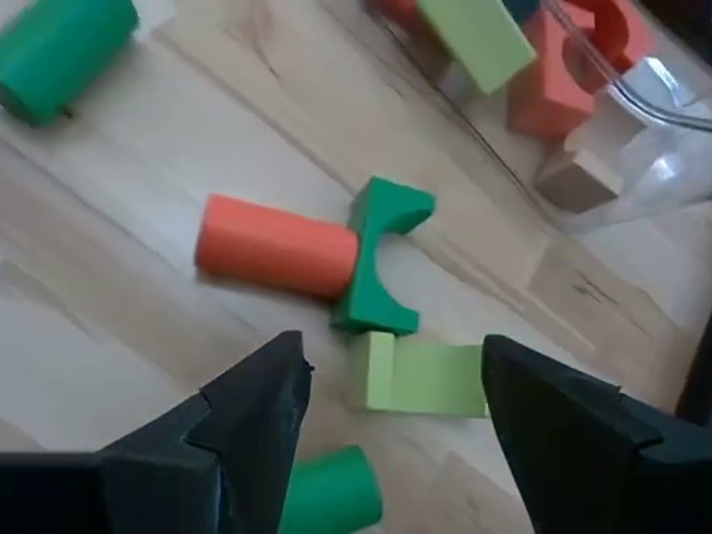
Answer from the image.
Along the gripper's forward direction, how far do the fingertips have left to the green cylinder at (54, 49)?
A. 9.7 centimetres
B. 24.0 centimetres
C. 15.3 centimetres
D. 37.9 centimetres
A

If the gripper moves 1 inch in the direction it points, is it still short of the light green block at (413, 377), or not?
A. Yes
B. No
A

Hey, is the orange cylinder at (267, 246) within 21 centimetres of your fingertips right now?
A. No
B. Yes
B

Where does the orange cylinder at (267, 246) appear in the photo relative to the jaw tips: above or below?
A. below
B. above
B

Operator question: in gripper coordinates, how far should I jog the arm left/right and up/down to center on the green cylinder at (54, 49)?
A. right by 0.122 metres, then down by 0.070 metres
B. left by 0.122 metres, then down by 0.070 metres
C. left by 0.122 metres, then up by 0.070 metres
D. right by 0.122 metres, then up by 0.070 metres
C

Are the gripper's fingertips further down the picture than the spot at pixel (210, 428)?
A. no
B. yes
A

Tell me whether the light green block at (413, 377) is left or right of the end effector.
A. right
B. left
A

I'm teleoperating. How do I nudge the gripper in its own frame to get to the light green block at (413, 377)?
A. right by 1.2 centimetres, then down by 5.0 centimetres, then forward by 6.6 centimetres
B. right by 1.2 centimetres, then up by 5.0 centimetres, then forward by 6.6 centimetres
A

